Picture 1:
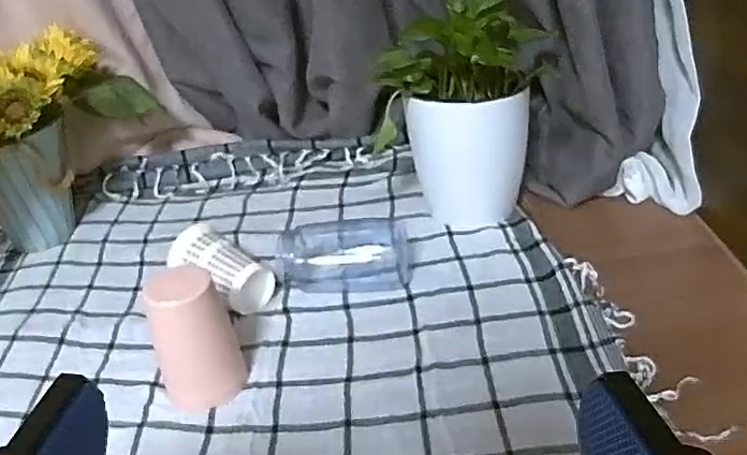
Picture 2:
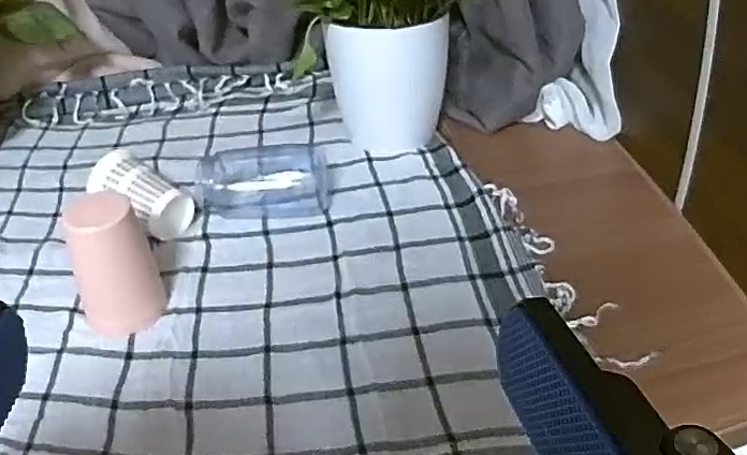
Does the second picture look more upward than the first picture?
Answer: no
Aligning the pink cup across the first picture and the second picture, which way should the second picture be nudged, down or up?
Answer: down
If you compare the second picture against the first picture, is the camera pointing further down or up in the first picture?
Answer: up
